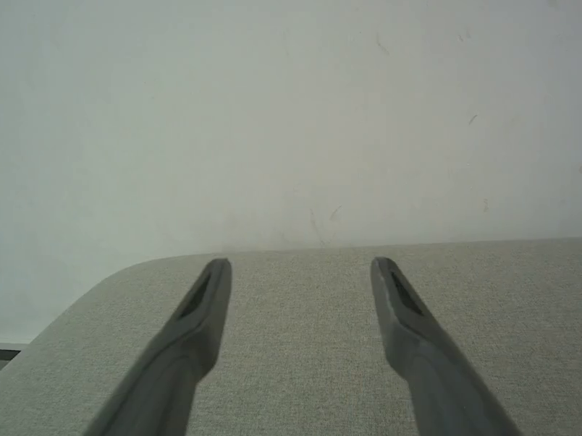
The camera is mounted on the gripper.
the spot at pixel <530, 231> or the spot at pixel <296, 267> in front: spot at pixel <296, 267>
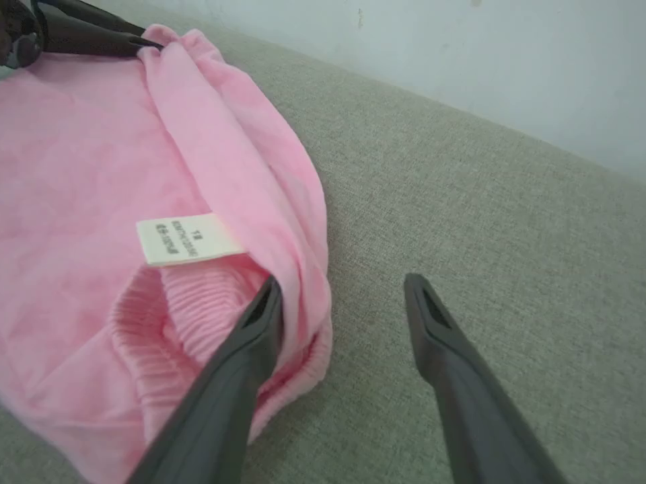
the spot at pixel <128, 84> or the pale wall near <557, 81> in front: spot at pixel <128, 84>
